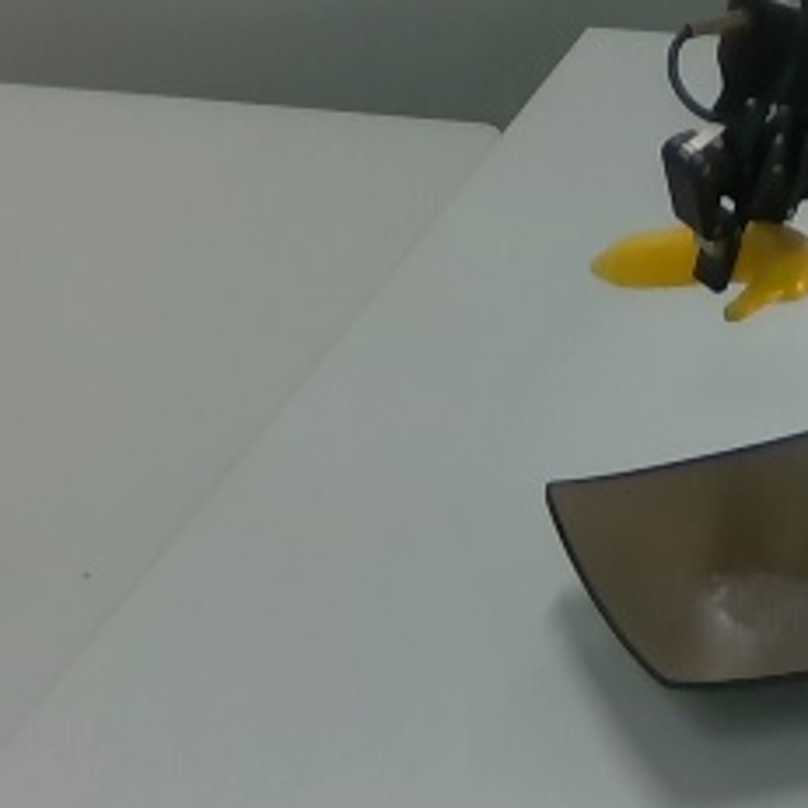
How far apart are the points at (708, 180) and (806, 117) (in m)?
0.07
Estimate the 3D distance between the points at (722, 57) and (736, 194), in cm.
7.6
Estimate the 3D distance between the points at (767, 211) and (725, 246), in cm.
3.7
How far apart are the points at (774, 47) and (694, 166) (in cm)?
7.2
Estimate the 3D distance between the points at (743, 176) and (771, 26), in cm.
10.4
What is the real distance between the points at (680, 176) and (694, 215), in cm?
2.8
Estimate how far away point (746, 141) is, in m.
1.11
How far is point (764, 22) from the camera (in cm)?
106.5
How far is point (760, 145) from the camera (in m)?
1.12
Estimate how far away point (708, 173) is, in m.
1.11
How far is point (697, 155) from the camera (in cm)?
110.1
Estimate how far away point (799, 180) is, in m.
1.16
